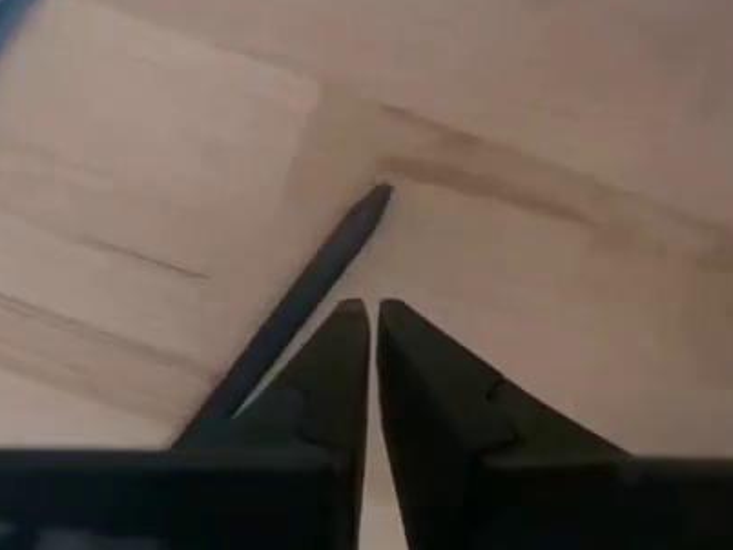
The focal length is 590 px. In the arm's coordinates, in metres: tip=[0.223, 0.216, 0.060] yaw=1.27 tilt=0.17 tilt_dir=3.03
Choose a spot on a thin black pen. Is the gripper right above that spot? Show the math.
Thin black pen: at (316, 275)
Where the gripper would land: (358, 238)
Error right in the picture: about -0.012 m
Error up in the picture: about -0.011 m
Picture right, in the arm's axes = (cos(yaw), sin(yaw)) = (cos(1.27), sin(1.27)) = (0.296, 0.955)
Picture up, in the arm's axes = (-sin(yaw), cos(yaw)) = (-0.955, 0.296)
Move = error right * picture right + error up * picture up = -0.012 * (0.296, 0.955) + (-0.011) * (-0.955, 0.296) = (0.007, -0.015) m
Goal = tip + move = (0.223, 0.216) + (0.007, -0.015) = (0.230, 0.201) m
Distance to move = sqrt(0.007^2 + (-0.015)^2) = 0.017 m
Lined up (within 0.02 m)? 0.017 < 0.02, so yes
